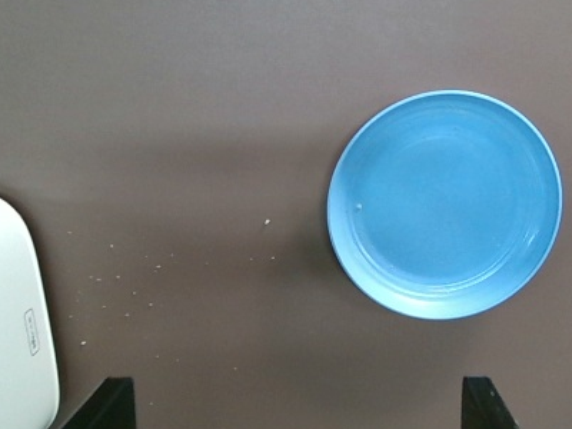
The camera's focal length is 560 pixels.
Would the blue plate at (446,195) make it through a 10 cm-wide passage?
No

What's the depth of the blue plate at (446,195) in this frame in cm?
It's roughly 48 cm from the lens.

